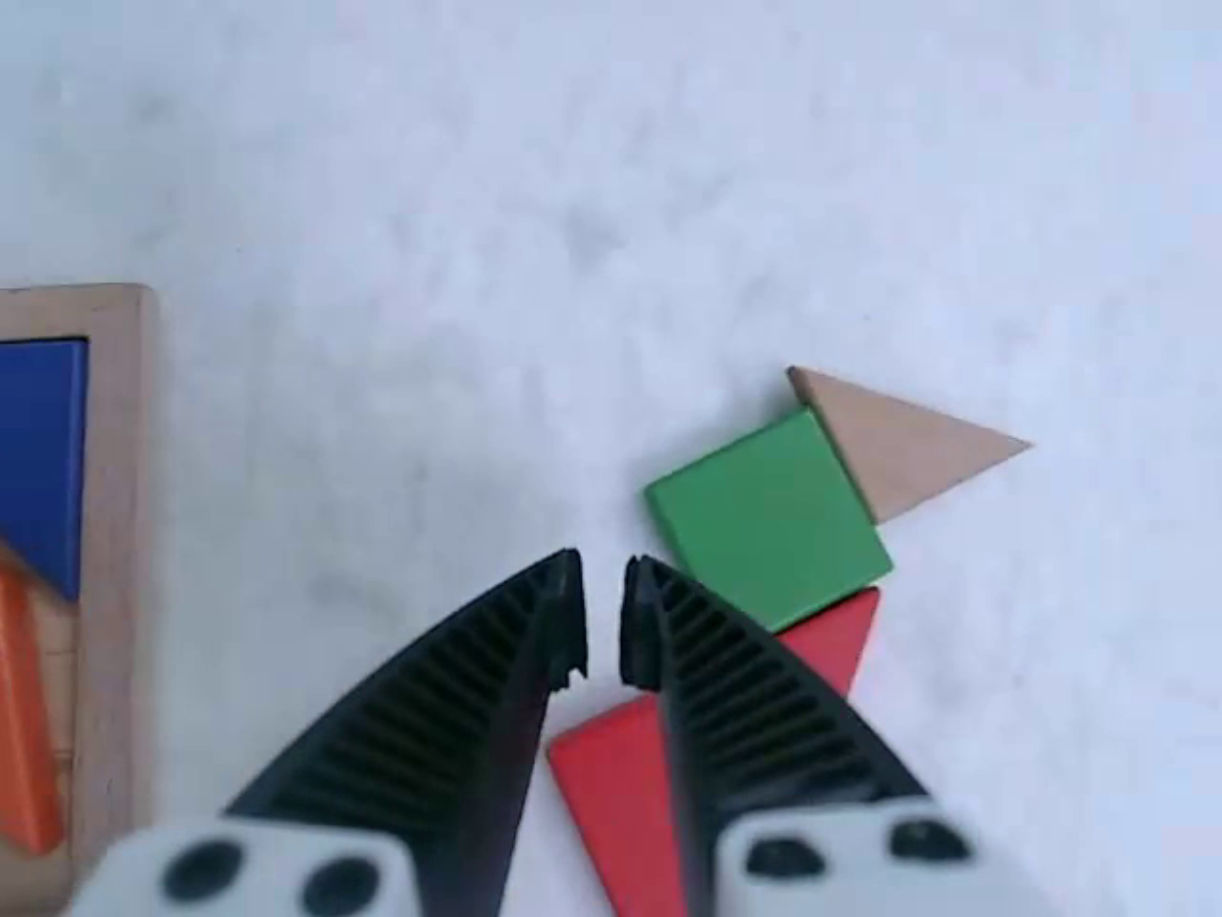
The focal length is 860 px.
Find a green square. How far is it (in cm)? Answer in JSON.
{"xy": [768, 522], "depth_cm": 15.9}
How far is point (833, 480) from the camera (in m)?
0.161
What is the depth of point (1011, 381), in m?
0.170
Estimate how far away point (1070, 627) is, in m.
0.165
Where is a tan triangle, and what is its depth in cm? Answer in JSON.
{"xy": [907, 446], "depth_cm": 16.4}
